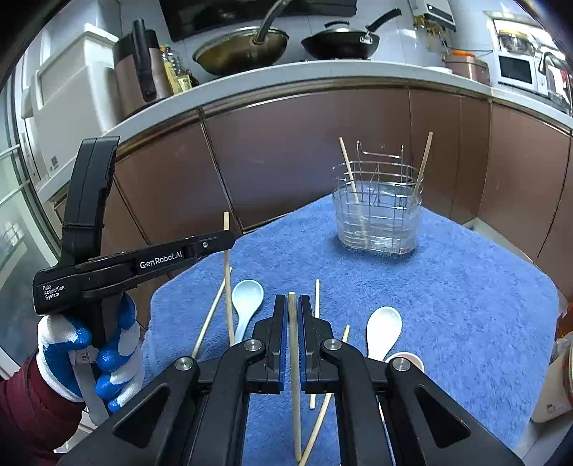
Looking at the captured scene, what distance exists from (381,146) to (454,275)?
42.7 centimetres

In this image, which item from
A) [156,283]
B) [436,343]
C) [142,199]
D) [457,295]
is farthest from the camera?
[156,283]

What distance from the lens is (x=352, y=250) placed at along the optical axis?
14.98 inches

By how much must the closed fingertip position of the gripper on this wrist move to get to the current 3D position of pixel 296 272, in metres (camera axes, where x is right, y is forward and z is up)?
(0.006, 0.235, -0.012)

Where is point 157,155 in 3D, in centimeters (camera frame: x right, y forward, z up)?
(-30.7, 40.7, 20.1)

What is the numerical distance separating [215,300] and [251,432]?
0.22 metres

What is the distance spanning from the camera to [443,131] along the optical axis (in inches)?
22.27

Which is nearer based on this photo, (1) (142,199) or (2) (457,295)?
(2) (457,295)

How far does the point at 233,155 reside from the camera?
46.6cm

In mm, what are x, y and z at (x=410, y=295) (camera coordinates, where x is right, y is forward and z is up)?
(170, 278, -74)

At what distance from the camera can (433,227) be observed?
378mm

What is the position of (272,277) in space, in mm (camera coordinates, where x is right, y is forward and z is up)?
(-32, 367, -56)

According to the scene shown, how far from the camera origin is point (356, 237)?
357 mm

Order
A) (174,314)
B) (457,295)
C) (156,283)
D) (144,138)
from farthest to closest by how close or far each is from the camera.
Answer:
(156,283) > (144,138) > (174,314) > (457,295)

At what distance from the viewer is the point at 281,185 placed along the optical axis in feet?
1.78

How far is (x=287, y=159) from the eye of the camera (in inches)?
20.00

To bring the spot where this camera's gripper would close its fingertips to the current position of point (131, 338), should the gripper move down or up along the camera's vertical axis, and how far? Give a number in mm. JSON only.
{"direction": "down", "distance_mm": 33}

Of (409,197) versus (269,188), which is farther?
(269,188)

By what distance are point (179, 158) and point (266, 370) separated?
19.59 inches

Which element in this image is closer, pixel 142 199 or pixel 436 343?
pixel 436 343

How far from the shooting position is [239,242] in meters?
0.47

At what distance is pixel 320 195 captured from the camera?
589 millimetres

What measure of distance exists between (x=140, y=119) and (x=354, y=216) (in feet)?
1.59

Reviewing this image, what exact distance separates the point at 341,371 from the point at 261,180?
0.51m

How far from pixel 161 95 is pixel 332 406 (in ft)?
2.18

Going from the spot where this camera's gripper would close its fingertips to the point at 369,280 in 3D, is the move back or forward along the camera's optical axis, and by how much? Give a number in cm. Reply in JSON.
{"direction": "forward", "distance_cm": 19.1}

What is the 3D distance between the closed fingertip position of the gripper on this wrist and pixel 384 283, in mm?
227
